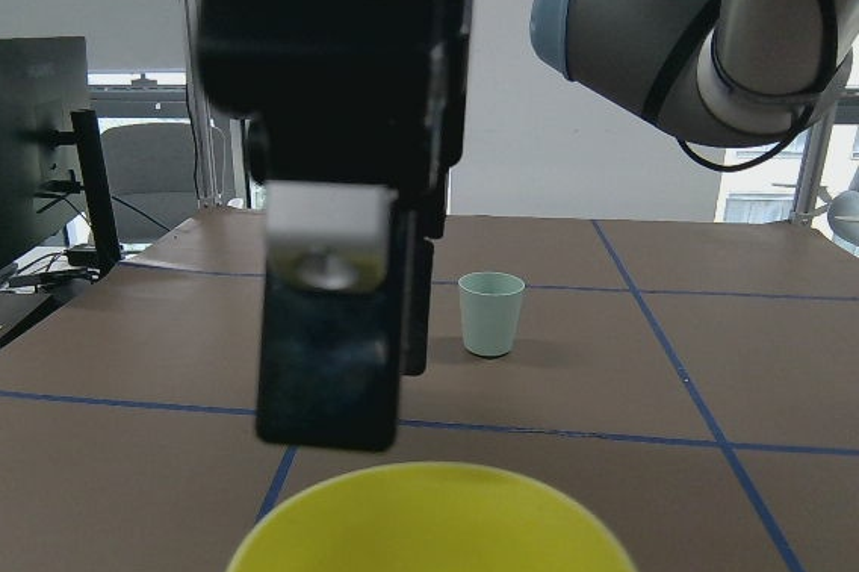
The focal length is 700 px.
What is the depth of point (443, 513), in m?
0.20
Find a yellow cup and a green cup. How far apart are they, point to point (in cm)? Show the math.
Yellow cup: at (403, 560), depth ≈ 19.3 cm
Green cup: at (490, 295), depth ≈ 79.5 cm
Gap across the image ≈ 14.5 cm
Depth gap = 79.5 - 19.3 = 60.2 cm
Total distance = sqrt(gap across the image^2 + depth gap^2) = sqrt(14.5^2 + 60.2^2) = 61.9 cm
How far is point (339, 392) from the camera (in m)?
0.11
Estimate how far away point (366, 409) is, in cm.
11.0
